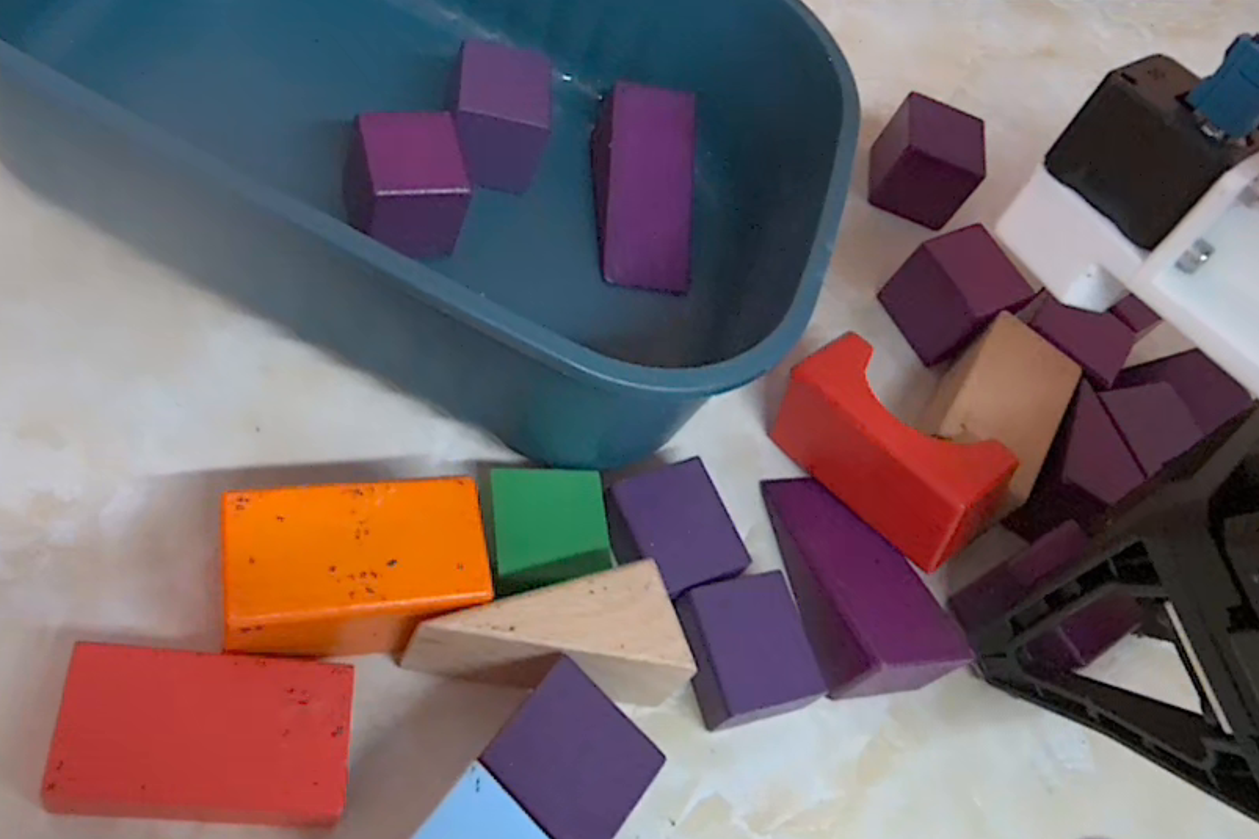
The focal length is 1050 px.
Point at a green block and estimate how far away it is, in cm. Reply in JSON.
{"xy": [549, 523], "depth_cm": 26.6}
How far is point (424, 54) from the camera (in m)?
0.363
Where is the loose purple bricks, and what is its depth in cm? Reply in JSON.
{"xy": [748, 640], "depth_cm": 26.2}
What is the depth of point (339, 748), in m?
0.223
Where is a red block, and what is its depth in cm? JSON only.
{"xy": [196, 734], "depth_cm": 21.8}
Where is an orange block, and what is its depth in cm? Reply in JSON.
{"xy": [348, 563], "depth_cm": 23.1}
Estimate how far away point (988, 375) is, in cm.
31.2
